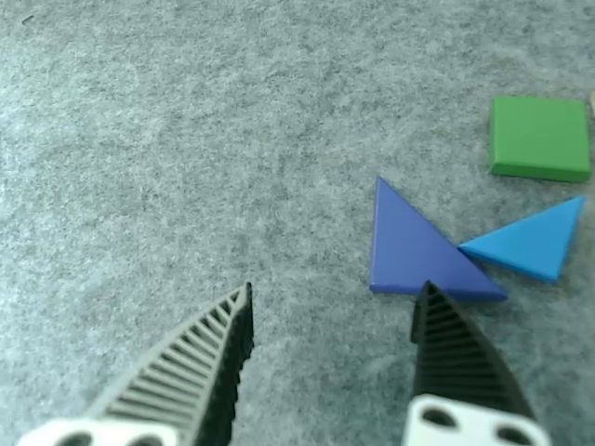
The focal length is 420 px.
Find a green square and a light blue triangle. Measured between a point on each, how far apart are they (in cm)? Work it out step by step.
Green square: at (539, 137), depth ~ 14.7 cm
Light blue triangle: at (530, 243), depth ~ 13.4 cm
Gap in the image plane ~ 3.8 cm
Depth gap = 14.7 - 13.4 = 1.3 cm
Straight-line distance = sqrt(gap in the image plane**2 + depth gap**2) = sqrt(3.8**2 + 1.3**2) = 4.0 cm
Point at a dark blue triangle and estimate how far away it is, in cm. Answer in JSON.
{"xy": [409, 251], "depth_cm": 14.0}
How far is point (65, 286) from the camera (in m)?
0.175
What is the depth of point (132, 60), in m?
0.213
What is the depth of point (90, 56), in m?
0.222
